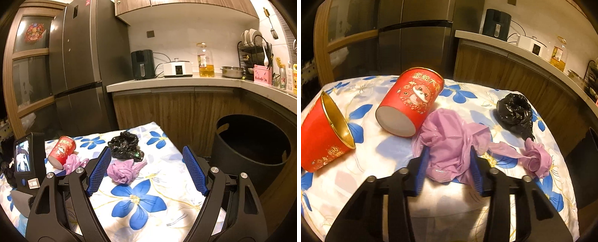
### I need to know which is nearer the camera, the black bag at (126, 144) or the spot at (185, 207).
the spot at (185, 207)

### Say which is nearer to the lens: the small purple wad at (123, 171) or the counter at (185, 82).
the small purple wad

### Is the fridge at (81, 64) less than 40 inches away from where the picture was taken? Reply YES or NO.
YES

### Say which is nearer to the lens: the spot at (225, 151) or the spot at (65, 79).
the spot at (225, 151)

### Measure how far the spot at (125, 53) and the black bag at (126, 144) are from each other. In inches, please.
44.8 inches

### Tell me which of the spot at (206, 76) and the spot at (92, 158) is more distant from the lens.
the spot at (206, 76)

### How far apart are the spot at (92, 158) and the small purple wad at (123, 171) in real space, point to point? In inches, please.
5.2 inches

